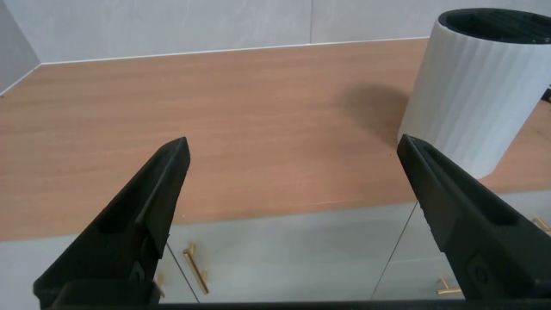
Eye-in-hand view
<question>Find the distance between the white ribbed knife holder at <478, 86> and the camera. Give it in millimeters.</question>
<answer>Approximately 328 millimeters.</answer>
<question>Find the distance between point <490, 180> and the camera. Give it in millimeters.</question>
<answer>Approximately 421 millimeters.</answer>
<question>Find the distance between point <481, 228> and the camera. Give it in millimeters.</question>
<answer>Approximately 76 millimeters.</answer>
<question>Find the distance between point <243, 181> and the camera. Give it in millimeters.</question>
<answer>Approximately 427 millimeters.</answer>
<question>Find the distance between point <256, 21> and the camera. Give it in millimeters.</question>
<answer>Approximately 769 millimeters.</answer>
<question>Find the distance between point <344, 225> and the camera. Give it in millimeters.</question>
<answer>Approximately 447 millimeters.</answer>
